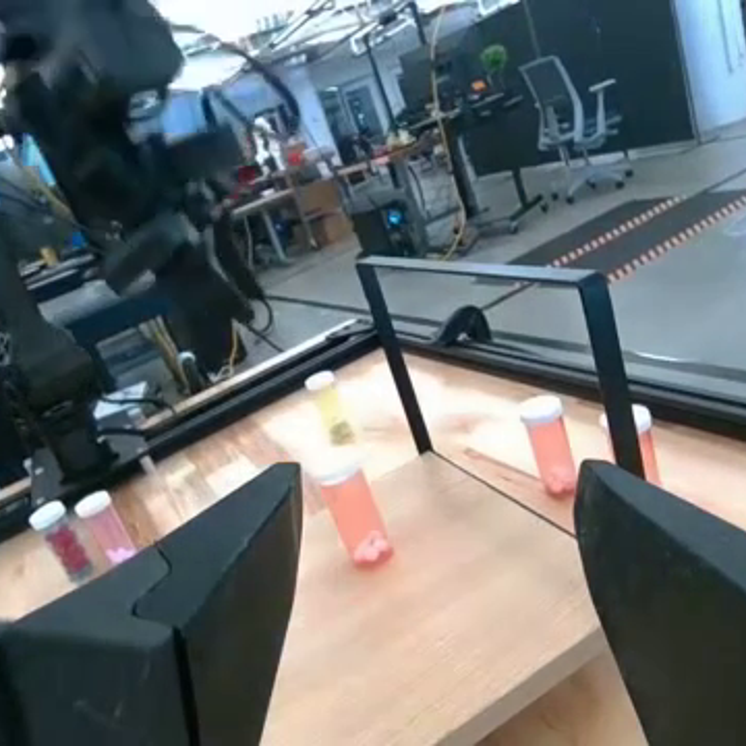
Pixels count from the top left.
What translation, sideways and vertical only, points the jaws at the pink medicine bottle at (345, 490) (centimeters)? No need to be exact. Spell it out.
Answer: left three centimetres, down thirteen centimetres
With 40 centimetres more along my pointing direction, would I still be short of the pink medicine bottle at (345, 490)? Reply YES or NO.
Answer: NO
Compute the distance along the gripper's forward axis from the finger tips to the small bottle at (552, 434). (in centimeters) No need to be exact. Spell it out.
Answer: twenty-seven centimetres
